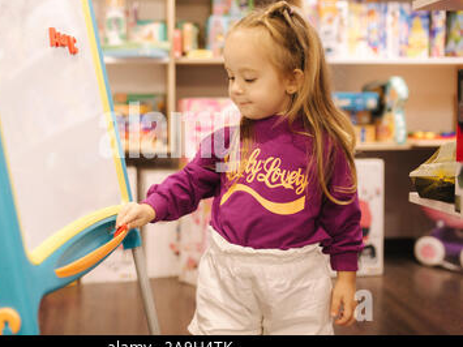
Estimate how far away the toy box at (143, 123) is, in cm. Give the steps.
Endpoints: (140, 93), (140, 153)
Real size ~ 28.1 cm
Size in pixels = 153 - 93 = 60 px
Focal length ~ 470 px
Distance from the camera = focal length * real size / size in pixels = 470 * 28.1 / 60 = 220.1 cm
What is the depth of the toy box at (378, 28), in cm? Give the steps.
Endpoints: (376, 2), (376, 55)
Real size ~ 25.8 cm
Size in pixels = 55 - 2 = 53 px
Distance from the camera = focal length * real size / size in pixels = 470 * 25.8 / 53 = 228.8 cm
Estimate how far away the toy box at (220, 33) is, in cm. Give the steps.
Endpoints: (233, 16), (214, 55)
Real size ~ 20.4 cm
Size in pixels = sqrt((233 - 214)**2 + (55 - 16)**2) = 43 px
Distance from the camera = focal length * real size / size in pixels = 470 * 20.4 / 43 = 223.0 cm
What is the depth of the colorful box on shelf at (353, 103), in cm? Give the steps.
Endpoints: (334, 101), (379, 101)
Real size ~ 21.3 cm
Size in pixels = 379 - 334 = 45 px
Distance from the camera = focal length * real size / size in pixels = 470 * 21.3 / 45 = 222.5 cm
